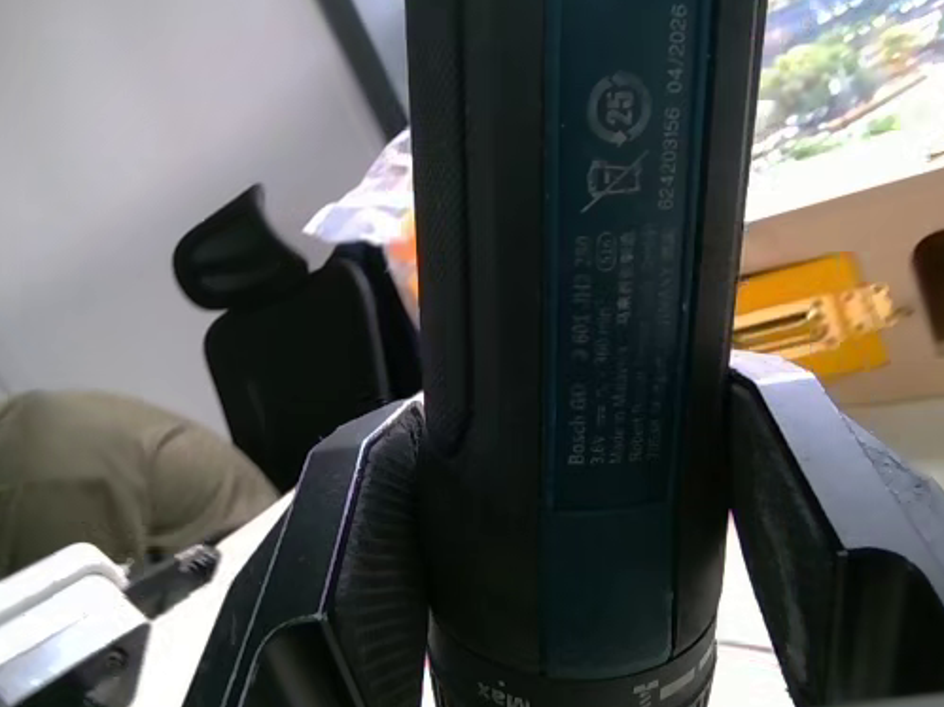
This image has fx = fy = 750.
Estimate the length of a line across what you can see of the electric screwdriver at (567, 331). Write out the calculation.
Actual size ≈ 3.1 cm
Edge pixels: (422, 331), (729, 331)
Size in the image = 729 − 422 = 307 px
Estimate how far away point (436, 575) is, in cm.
8.5
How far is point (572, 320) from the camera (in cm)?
6.9
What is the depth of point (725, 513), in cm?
8.4
